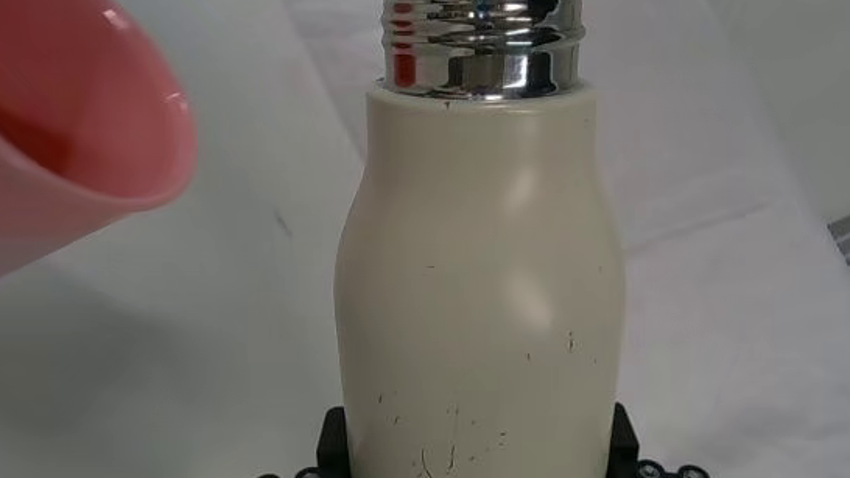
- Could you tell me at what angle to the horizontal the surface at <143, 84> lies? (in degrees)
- 74°
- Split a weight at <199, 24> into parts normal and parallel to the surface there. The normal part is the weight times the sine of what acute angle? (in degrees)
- 90°
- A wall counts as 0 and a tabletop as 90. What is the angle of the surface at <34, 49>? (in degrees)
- 13°
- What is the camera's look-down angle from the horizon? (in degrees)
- 18°
